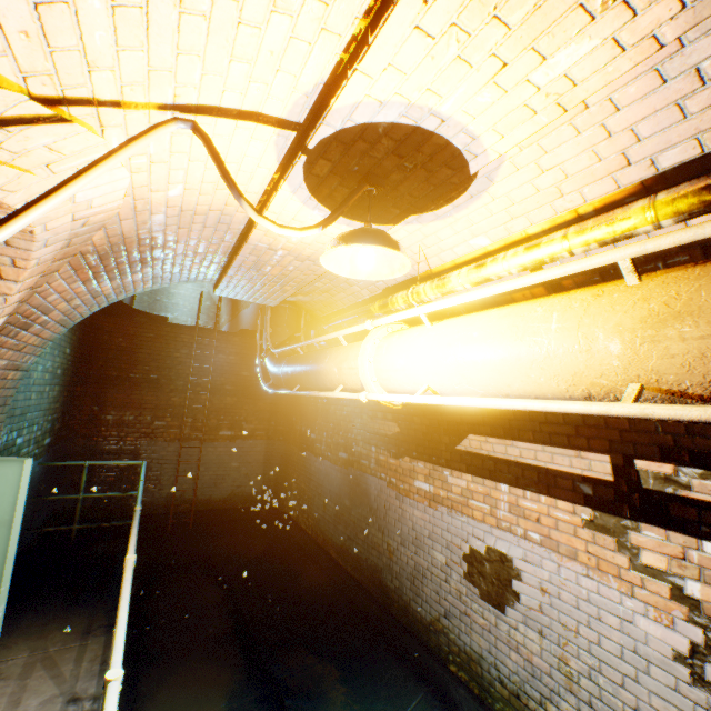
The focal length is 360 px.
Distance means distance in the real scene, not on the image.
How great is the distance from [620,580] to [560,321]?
2.51 m

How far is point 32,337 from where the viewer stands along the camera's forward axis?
313cm

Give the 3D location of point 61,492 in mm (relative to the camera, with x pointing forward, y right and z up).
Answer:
(6848, -5660, -2643)

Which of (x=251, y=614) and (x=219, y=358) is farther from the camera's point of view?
(x=219, y=358)

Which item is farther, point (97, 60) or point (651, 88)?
point (651, 88)

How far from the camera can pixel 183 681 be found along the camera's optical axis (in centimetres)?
431

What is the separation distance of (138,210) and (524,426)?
3468mm

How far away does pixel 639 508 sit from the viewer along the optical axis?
2539 millimetres

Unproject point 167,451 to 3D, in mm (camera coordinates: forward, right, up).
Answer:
(8086, -4283, -2186)

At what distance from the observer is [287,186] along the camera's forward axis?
209cm

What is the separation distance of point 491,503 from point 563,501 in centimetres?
79

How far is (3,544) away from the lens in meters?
1.67

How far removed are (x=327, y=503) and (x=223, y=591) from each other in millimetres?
2294

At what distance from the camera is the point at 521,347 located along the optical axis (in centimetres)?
143

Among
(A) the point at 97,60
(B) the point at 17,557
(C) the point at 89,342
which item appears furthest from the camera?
(C) the point at 89,342

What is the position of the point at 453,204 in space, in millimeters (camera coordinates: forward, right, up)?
(2275, 629, 963)

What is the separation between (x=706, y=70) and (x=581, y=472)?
2.61m

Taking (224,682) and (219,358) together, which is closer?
(224,682)

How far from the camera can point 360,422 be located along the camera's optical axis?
616cm

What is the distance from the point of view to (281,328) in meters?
5.03

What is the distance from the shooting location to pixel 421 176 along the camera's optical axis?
75.1 inches

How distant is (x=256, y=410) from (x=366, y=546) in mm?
4745

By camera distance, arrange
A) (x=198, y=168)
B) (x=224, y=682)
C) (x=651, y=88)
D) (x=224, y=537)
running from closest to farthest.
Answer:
(x=651, y=88)
(x=198, y=168)
(x=224, y=682)
(x=224, y=537)
